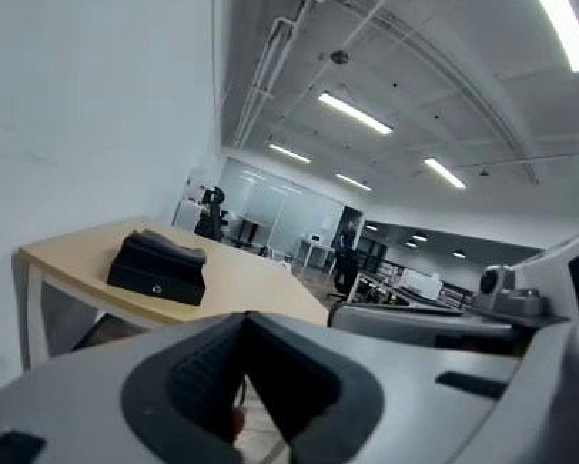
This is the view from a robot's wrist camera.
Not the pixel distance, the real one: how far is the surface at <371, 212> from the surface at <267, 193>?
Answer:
2.69m.
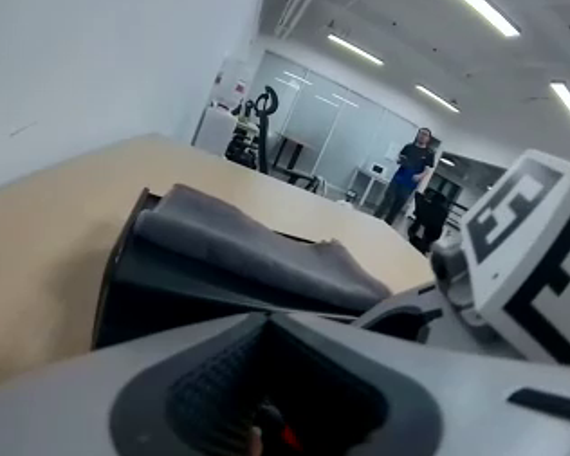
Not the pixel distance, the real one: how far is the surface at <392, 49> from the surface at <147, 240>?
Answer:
5.39m.
